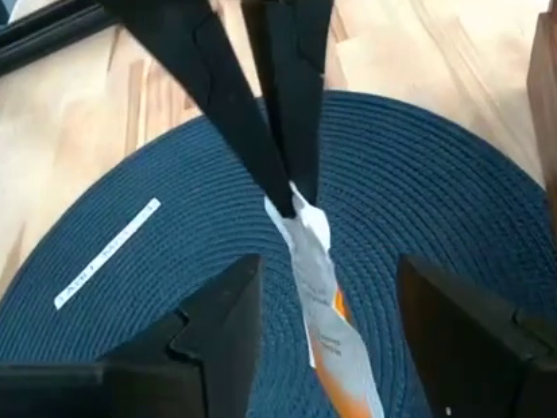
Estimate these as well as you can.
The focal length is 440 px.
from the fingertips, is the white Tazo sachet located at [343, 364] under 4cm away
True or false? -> True
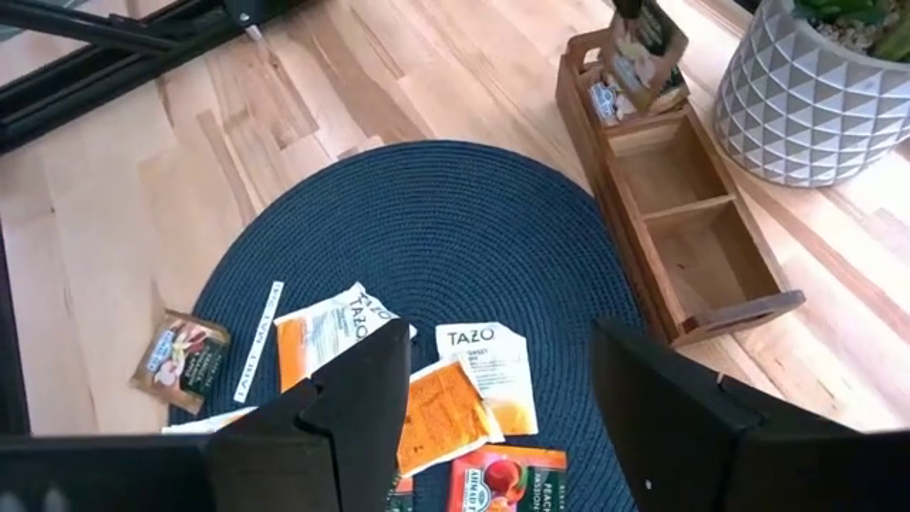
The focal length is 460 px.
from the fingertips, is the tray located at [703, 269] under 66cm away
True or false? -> True
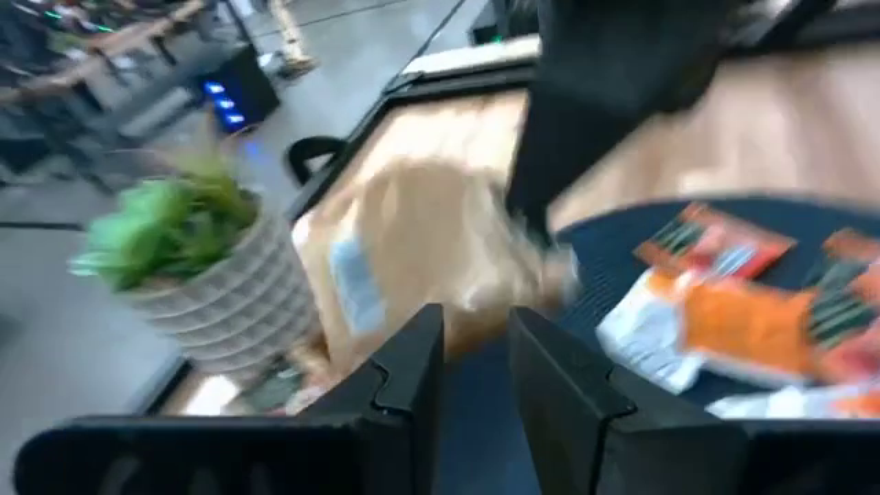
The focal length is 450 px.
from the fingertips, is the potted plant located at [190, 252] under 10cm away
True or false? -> False
